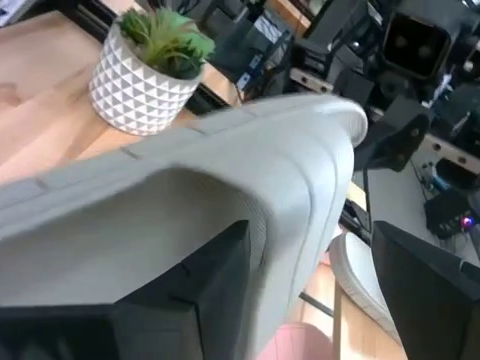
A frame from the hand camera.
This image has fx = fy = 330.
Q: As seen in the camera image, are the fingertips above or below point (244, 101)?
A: below
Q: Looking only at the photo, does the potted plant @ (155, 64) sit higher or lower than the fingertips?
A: higher
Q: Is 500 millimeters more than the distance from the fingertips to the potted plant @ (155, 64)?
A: yes
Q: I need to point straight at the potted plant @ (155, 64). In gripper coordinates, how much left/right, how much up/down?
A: left 187 millimeters; up 45 millimeters
